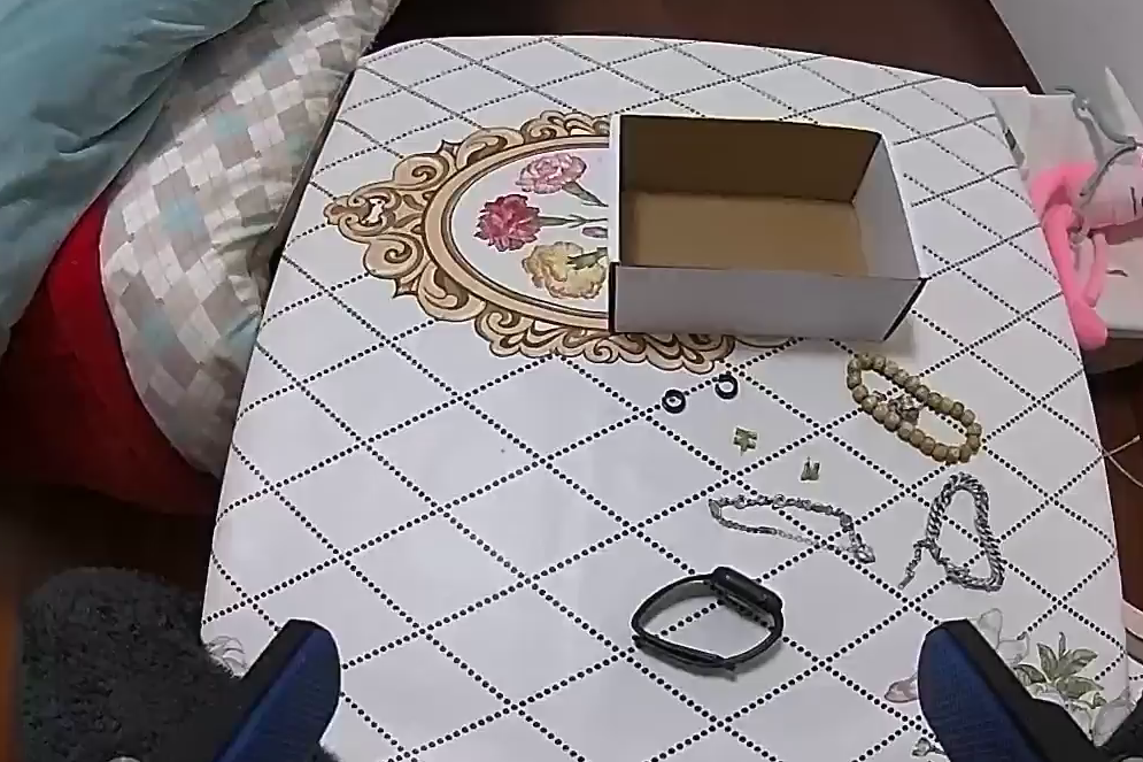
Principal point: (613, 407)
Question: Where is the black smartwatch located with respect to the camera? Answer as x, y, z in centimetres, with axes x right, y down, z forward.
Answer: (5.1, 8.5, 35.7)

